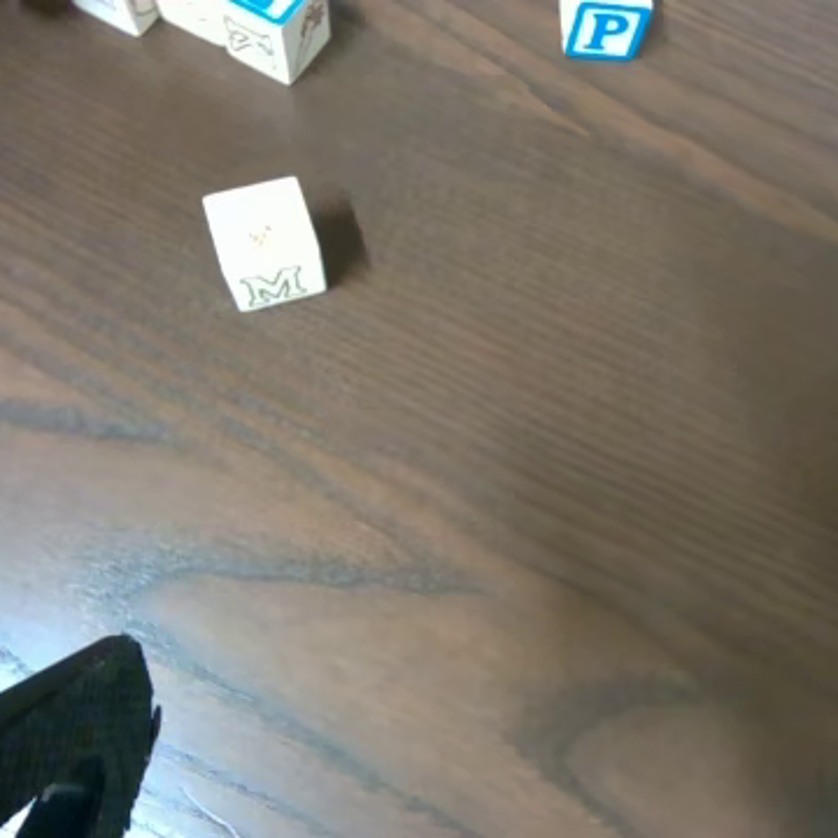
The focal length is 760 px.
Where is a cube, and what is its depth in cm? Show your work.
Pixel: (289, 33)
Edge pixels: (226, 41), (324, 41)
Apparent span = 324 - 226 = 98 px
True span ~ 3.6 cm
Depth = focal length * true span / apparent span = 760 * 3.6 / 98 = 27.9 cm
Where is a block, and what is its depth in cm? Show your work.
Pixel: (259, 217)
Edge pixels: (250, 187), (281, 302)
Apparent span = sqrt((281 - 250)**2 + (302 - 187)**2) = 119 px
True span ~ 3.8 cm
Depth = focal length * true span / apparent span = 760 * 3.8 / 119 = 24.3 cm
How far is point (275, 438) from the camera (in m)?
0.249
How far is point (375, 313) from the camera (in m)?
0.267
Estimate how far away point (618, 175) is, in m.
0.298
